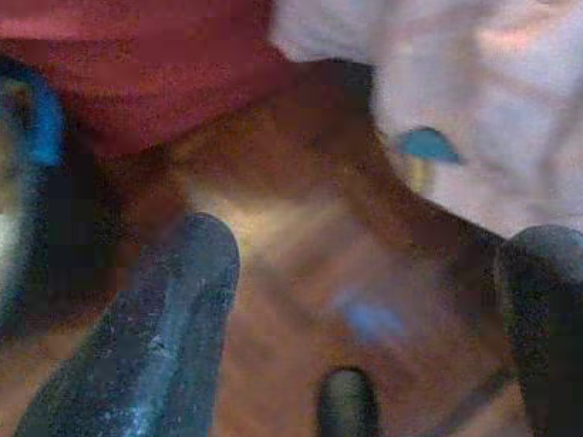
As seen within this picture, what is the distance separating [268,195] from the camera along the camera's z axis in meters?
0.664

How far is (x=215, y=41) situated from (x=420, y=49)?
214mm

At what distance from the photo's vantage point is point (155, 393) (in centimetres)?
6.2

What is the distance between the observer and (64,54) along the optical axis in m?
0.420

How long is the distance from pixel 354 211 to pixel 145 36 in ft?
1.036

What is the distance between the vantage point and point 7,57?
0.417 m

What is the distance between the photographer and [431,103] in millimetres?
331

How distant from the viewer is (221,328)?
90 mm

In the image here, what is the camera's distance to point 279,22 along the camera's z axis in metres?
0.442

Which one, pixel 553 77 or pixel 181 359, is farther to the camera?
pixel 553 77

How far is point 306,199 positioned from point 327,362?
0.185 m

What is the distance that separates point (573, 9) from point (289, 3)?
0.748 feet

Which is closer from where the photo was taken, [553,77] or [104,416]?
[104,416]

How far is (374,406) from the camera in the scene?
634 mm

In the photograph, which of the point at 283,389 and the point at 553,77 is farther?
the point at 283,389

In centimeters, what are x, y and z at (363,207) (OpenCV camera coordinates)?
(8.2, -1.3, 65.5)

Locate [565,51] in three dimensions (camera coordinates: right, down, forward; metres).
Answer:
(0.112, -0.068, 0.227)

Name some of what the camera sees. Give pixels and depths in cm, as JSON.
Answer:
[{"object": "brown wooden parquet floor", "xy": [293, 293], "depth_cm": 65.3}]
